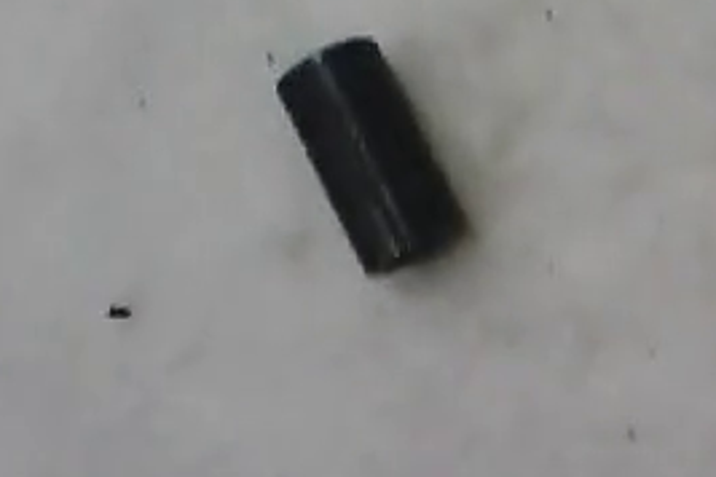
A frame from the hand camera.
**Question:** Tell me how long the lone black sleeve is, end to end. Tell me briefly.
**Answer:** Roughly 4 cm at its longest.

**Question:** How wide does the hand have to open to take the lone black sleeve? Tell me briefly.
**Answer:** It measures about 2 cm.

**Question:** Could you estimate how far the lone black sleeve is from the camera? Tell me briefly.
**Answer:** Around 22 cm.

